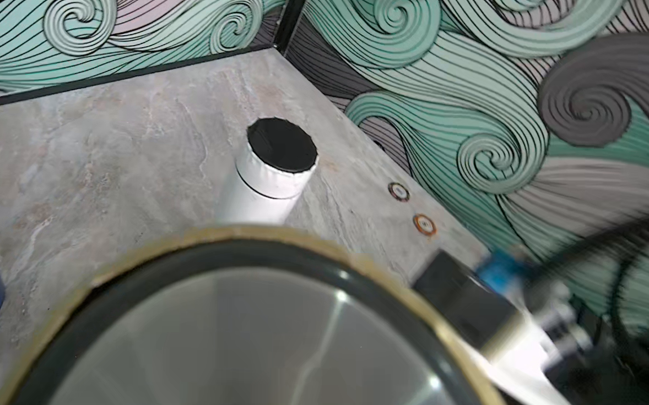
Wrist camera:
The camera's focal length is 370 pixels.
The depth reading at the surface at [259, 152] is 11 inches.
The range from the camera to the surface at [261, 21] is 31 inches.
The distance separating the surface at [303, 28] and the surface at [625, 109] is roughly 22 inches.
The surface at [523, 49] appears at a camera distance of 26 inches.
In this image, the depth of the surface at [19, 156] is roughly 16 inches.
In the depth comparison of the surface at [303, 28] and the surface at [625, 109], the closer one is the surface at [625, 109].
